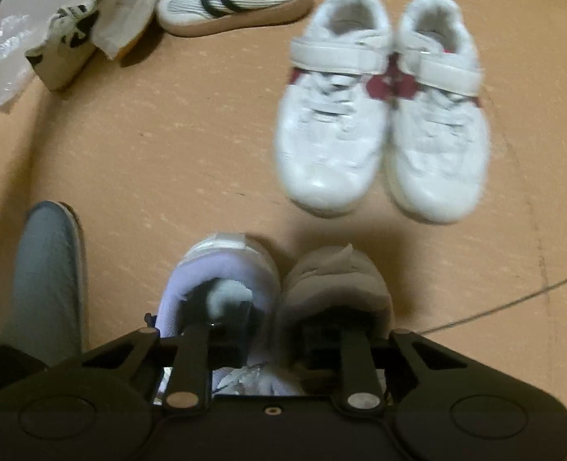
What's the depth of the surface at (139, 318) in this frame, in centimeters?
24 cm.
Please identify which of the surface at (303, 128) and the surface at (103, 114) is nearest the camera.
The surface at (303, 128).
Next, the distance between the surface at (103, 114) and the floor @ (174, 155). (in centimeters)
12 cm.
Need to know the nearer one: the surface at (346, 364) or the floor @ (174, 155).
The surface at (346, 364).
